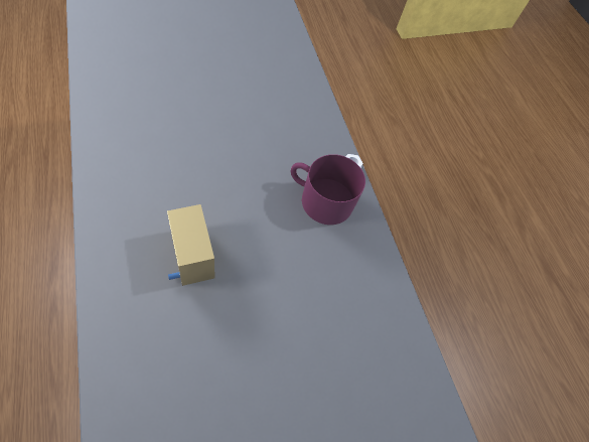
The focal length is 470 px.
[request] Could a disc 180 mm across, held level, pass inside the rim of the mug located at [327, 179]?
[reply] no
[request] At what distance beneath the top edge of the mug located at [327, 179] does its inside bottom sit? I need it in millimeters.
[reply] 71
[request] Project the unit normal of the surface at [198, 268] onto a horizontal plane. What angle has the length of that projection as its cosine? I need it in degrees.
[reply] 0
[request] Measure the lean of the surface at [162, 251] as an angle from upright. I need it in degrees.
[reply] 90
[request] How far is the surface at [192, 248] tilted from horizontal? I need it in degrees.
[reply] 0
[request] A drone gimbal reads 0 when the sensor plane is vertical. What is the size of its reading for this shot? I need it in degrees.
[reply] 60
